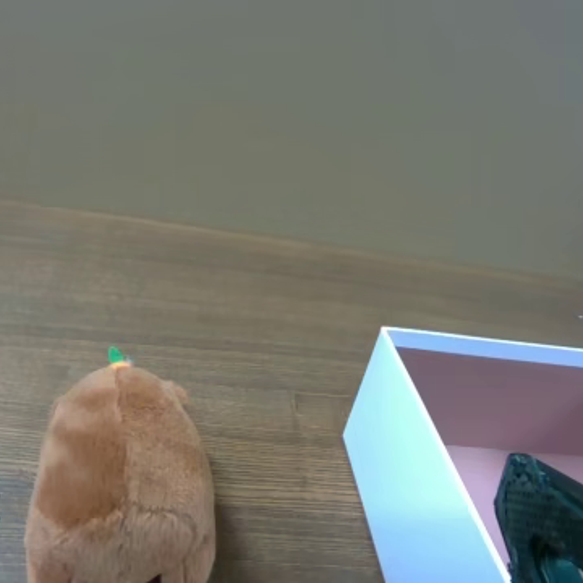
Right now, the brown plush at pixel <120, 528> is 13.4 cm from the gripper tips.
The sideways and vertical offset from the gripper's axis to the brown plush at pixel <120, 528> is 5.0 cm to the left and 10.1 cm down.
